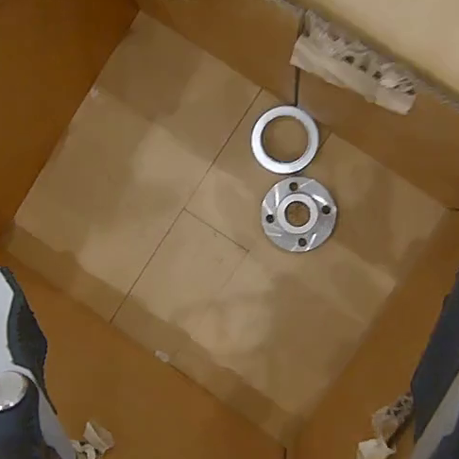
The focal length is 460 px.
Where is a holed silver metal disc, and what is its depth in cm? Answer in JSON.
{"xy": [297, 209], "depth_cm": 34.9}
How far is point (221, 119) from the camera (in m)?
0.354
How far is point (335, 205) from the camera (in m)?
0.346
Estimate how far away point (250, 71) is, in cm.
33.0
